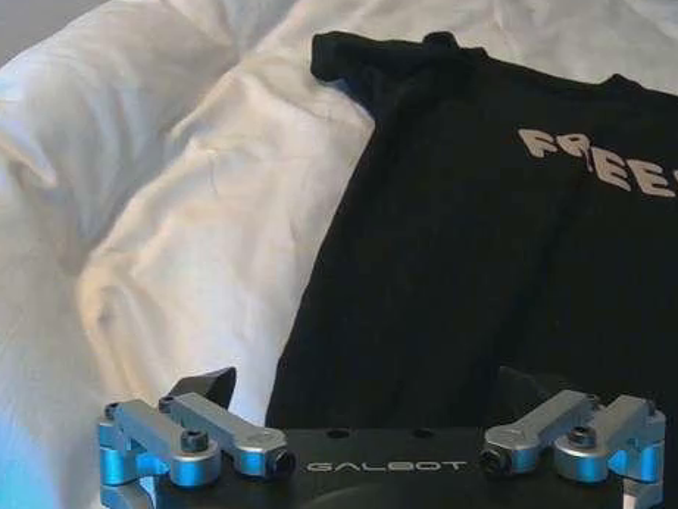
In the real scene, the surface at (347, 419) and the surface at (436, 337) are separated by 3 inches, point to point.
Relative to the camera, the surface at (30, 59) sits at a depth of 16 inches.
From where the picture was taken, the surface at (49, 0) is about 44 inches away.
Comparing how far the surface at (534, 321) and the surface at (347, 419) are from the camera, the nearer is the surface at (347, 419).
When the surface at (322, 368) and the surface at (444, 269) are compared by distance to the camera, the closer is the surface at (322, 368).
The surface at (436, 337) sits 12 inches from the camera.
